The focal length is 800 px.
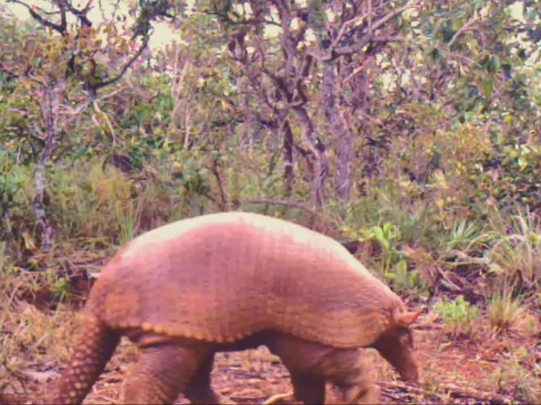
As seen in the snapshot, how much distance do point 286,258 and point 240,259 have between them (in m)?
0.15

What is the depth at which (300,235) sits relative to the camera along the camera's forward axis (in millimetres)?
2576

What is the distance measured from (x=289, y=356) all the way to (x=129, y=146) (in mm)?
3055

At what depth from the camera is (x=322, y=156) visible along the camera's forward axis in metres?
6.28

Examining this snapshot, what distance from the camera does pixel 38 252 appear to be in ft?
16.2

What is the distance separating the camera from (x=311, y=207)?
225 inches

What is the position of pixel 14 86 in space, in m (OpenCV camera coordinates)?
(-1.86, -0.84, 5.88)

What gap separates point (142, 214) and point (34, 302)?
1.31m

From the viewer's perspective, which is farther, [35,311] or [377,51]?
[377,51]

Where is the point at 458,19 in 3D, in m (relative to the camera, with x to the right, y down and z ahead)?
(1.12, -1.09, 4.74)

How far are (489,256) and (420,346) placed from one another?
132 cm

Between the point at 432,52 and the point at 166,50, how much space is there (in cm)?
417

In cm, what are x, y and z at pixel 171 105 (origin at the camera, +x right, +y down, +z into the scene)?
(-71, -69, 574)

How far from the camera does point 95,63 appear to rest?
5.03m

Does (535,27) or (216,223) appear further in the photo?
(535,27)

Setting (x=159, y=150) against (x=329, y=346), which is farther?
(x=159, y=150)

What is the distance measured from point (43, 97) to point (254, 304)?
2818mm

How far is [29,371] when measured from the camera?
3.47 m

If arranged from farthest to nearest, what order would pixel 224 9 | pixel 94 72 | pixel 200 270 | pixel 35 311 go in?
pixel 224 9
pixel 94 72
pixel 35 311
pixel 200 270

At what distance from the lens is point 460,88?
516cm

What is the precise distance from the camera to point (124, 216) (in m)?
5.51

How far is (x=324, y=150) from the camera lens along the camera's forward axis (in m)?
6.30

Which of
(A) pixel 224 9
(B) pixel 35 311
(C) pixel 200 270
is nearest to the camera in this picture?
(C) pixel 200 270
